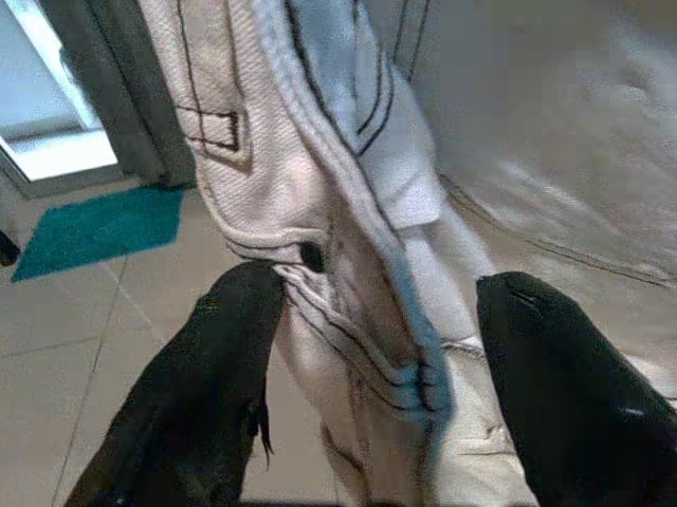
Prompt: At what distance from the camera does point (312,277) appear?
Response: 10.6 cm

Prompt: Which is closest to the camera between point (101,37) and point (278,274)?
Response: point (278,274)

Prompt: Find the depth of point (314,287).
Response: 10.6 cm

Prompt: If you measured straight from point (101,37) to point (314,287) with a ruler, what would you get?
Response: 119.4 cm

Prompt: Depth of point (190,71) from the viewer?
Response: 9.2 cm

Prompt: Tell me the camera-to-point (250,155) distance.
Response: 9.9 cm

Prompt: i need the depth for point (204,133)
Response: 10.2 cm

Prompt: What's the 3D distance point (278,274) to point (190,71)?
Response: 4.7 cm

